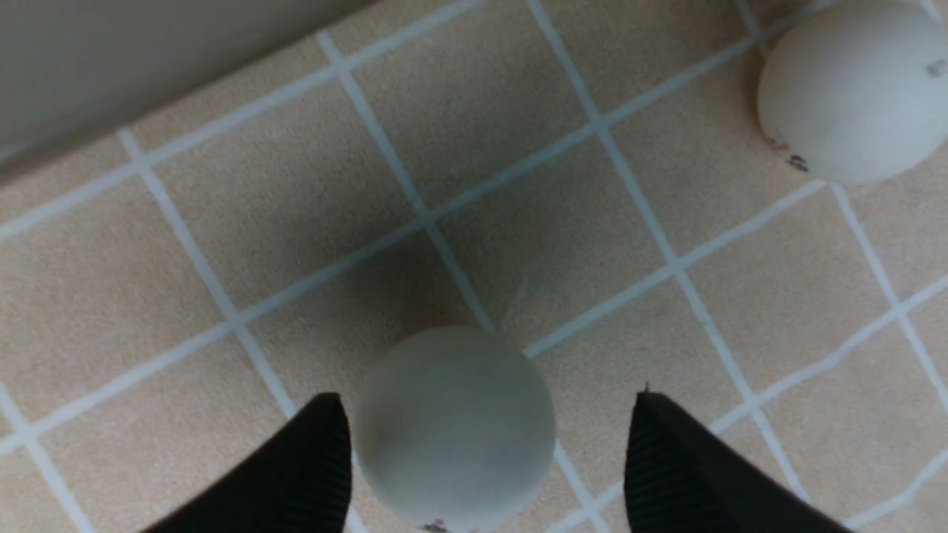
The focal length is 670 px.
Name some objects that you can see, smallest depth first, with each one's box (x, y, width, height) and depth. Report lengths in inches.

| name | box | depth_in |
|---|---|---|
| white ball | [353, 326, 202, 207] | 4.6 |
| white ball | [758, 0, 190, 184] | 5.3 |

